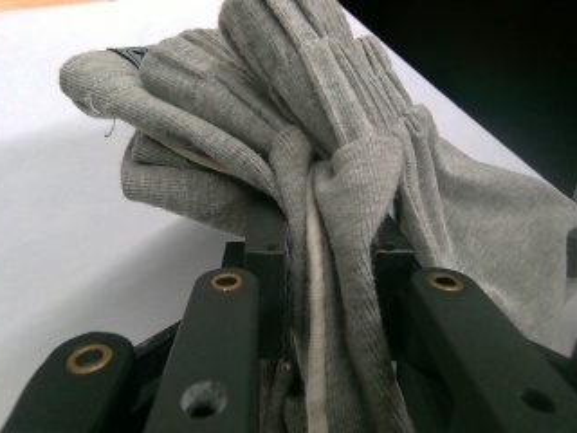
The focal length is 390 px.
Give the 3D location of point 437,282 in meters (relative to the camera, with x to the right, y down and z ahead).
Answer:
(0.029, 0.013, 0.076)

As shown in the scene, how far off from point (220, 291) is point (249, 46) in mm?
68

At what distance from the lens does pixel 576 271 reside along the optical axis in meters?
0.178

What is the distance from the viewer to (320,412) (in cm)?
8.0

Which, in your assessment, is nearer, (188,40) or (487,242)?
(188,40)

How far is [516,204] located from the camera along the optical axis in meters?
0.157

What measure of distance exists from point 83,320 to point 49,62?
17.6 centimetres

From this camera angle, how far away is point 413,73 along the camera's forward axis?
47.0cm

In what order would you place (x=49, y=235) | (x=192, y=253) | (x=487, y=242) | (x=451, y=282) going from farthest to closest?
(x=192, y=253), (x=49, y=235), (x=487, y=242), (x=451, y=282)

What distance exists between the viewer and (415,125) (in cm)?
12.9

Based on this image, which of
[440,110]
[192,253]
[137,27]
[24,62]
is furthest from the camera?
[440,110]

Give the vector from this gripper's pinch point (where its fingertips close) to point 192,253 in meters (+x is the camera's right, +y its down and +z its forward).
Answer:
(-0.058, 0.013, 0.101)

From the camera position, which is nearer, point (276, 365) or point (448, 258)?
point (276, 365)

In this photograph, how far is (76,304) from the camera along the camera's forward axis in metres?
0.175

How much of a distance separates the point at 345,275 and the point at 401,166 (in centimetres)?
3.5

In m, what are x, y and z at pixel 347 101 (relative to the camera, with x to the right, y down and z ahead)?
(0.014, -0.028, 0.098)

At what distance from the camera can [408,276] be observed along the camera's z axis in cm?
8.5

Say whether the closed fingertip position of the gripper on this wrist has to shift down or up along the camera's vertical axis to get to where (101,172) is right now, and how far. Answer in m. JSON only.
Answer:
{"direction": "up", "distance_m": 0.033}

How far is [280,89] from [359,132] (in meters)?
0.023

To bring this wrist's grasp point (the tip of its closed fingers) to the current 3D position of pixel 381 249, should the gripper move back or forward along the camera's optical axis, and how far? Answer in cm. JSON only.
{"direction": "back", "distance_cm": 3.0}

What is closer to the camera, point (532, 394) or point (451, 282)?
point (532, 394)

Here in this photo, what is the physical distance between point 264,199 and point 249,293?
0.043 meters

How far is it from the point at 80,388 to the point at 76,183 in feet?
0.600

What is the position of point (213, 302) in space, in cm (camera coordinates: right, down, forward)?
(-1.3, 1.5, 6.8)

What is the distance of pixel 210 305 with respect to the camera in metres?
0.068

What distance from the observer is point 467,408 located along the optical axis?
0.053 meters

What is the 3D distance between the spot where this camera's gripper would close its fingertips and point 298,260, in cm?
2.1
